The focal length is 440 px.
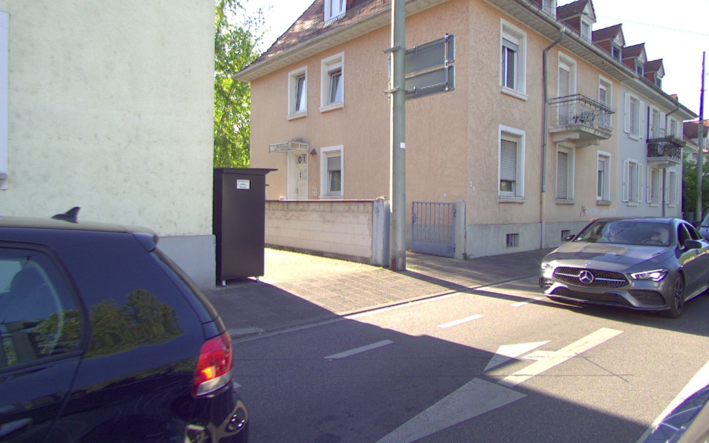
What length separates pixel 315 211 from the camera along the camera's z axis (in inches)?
462

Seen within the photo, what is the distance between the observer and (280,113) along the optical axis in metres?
18.7

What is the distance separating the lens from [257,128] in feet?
65.9

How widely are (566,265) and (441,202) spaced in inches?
241

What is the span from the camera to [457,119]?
12546 mm

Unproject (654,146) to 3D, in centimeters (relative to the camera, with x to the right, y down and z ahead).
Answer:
(1615, -393, 2478)

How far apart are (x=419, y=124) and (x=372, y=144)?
6.53ft

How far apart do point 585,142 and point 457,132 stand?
304 inches

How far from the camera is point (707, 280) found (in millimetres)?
8050

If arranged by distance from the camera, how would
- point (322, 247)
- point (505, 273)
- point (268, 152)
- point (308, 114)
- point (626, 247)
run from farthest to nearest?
point (268, 152), point (308, 114), point (322, 247), point (505, 273), point (626, 247)

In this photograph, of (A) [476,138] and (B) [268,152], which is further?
(B) [268,152]

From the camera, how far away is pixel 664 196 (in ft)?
86.9

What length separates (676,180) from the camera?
29.0 m

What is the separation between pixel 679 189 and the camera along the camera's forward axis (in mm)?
29012

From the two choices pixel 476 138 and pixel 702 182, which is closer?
pixel 476 138

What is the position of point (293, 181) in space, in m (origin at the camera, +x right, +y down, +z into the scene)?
(-2.59, -1.63, 18.42)

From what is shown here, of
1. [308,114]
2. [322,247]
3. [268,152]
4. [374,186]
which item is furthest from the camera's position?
[268,152]

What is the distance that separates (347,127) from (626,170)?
14494 mm

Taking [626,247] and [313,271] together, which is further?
[313,271]

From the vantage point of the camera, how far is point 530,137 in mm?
14777

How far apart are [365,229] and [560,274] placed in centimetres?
446

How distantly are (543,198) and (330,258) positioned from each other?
8.73 meters

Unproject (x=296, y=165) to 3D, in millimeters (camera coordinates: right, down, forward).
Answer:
(-2467, -2297, 18430)
